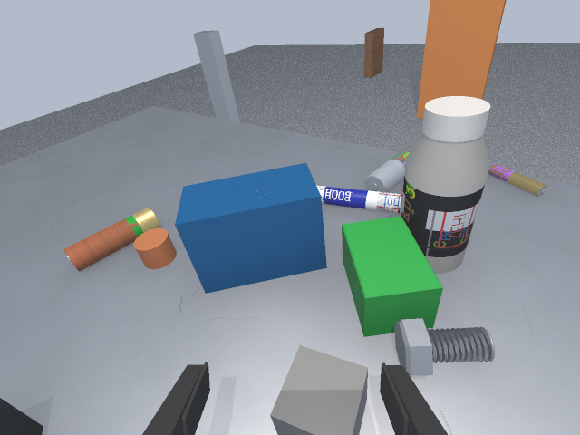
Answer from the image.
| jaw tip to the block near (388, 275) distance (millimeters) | 71 |
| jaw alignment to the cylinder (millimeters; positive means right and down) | (-103, -18) |
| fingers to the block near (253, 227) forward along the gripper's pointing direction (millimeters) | 75 |
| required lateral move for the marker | right |
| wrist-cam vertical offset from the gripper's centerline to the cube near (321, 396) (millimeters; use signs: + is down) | 8 |
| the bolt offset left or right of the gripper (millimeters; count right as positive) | 71 |
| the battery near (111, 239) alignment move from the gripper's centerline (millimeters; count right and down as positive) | (-148, -19) |
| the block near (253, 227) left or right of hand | left |
